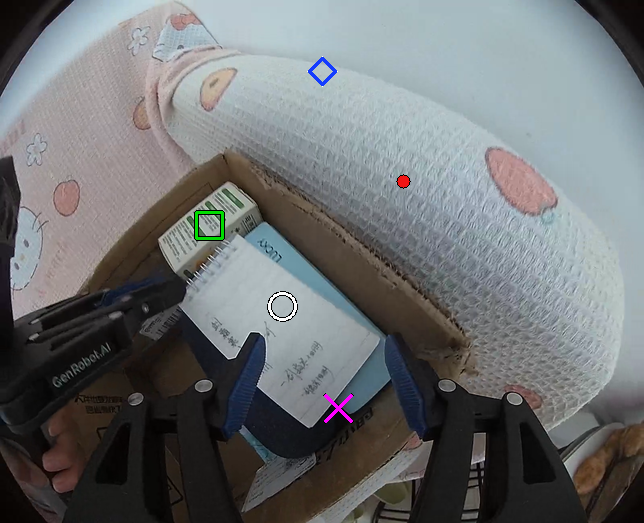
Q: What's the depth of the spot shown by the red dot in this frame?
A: That's 126 mm.
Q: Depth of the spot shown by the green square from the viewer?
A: 201 mm, roughly.
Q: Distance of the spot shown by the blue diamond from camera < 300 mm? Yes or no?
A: yes
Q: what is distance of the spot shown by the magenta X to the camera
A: Somewhere near 170 mm.
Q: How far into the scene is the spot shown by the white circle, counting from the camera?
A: 177 mm from the camera.
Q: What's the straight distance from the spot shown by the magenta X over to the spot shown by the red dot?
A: Straight line: 164 mm.
